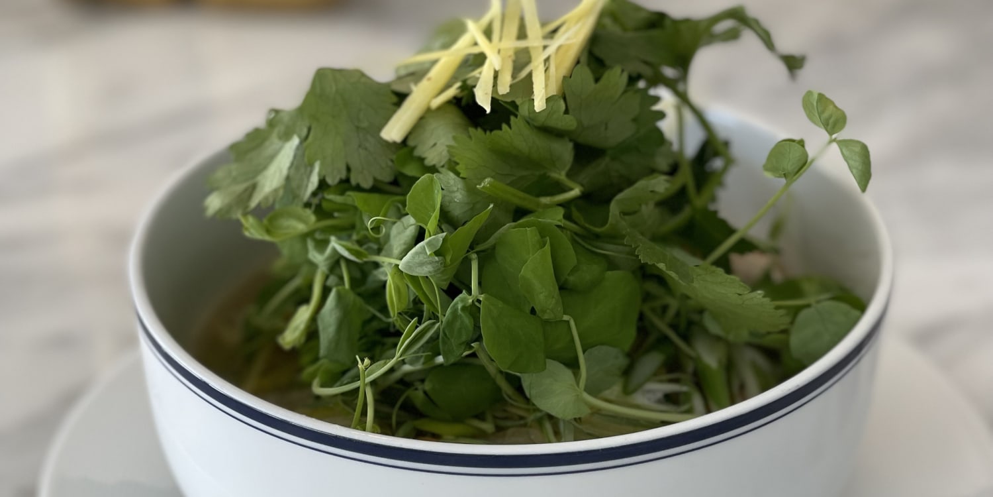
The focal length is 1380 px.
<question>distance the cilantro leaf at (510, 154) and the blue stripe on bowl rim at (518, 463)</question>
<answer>7.0 cm</answer>
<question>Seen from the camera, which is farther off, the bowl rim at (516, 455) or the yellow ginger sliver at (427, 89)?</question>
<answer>the yellow ginger sliver</answer>
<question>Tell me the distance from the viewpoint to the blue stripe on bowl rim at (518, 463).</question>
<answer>27.8 cm</answer>
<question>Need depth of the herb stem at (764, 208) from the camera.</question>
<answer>30.3 cm</answer>
